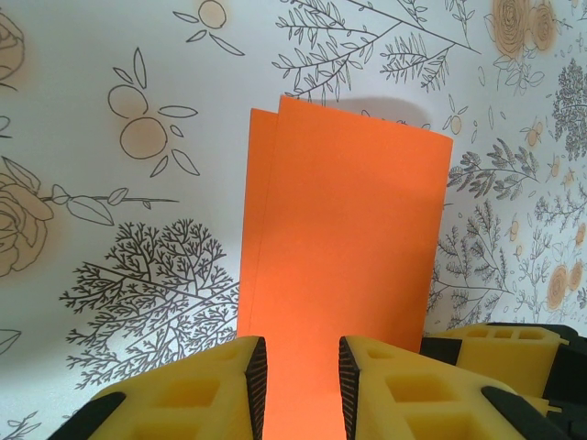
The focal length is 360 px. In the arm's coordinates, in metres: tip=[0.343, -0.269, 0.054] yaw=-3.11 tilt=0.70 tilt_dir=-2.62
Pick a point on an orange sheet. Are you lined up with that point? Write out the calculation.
Orange sheet: at (345, 236)
Spot straight below the gripper: (237, 308)
Gap right in the image ≈ 0.044 m
Gap up in the image ≈ 0.022 m
Image right, in the arm's axes = (cos(yaw), sin(yaw)) = (cos(-3.11), sin(-3.11)) = (-1.000, -0.032)
Image up, in the arm's axes = (-sin(yaw), cos(yaw)) = (0.032, -1.000)
Move = gap right × image right + gap up × image up = 0.044 × (-1.000, -0.032) + 0.022 × (0.032, -1.000) = (-0.043, -0.023) m
Target = tip + move = (0.343, -0.269) + (-0.043, -0.023) = (0.300, -0.292) m
Length of the move = √((-0.043)² + (-0.023)²) = 0.049 m
Lined up (within 0.02 m)? 0.049 ≥ 0.02, so no
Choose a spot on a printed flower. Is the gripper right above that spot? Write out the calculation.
Printed flower: at (557, 286)
Spot straight below the gripper: (237, 308)
Gap right in the image ≈ 0.291 m
Gap up in the image ≈ -0.053 m (measured in the arm's xy plane; from this camera angle, the point appears above the landing spot)
Image right, in the arm's axes = (cos(yaw), sin(yaw)) = (cos(-3.11), sin(-3.11)) = (-1.000, -0.032)
Image up, in the arm's axes = (-sin(yaw), cos(yaw)) = (0.032, -1.000)
Move = gap right × image right + gap up × image up = 0.291 × (-1.000, -0.032) + (-0.053) × (0.032, -1.000) = (-0.293, 0.044) m
Target = tip + move = (0.343, -0.269) + (-0.293, 0.044) = (0.050, -0.225) m
Length of the move = √((-0.293)² + 0.044²) = 0.296 m
Lined up (within 0.02 m)? 0.296 ≥ 0.02, so no
